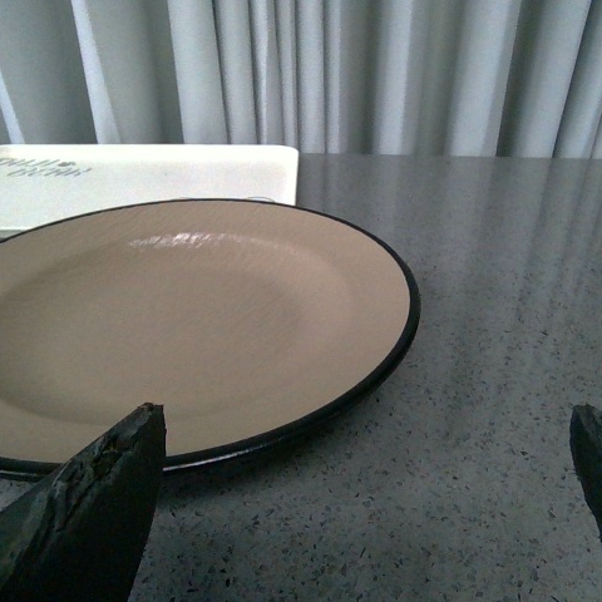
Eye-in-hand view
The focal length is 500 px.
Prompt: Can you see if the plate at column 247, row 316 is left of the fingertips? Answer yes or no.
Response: yes

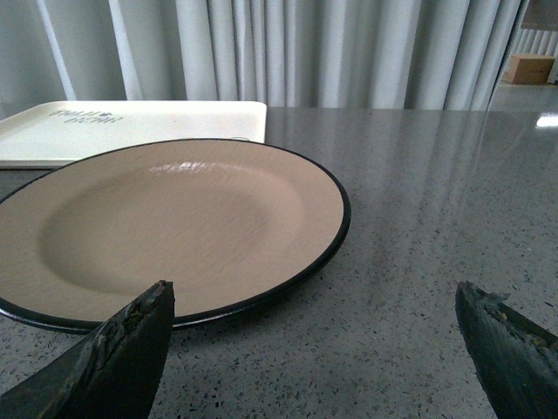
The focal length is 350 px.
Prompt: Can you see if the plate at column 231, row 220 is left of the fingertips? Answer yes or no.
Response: yes

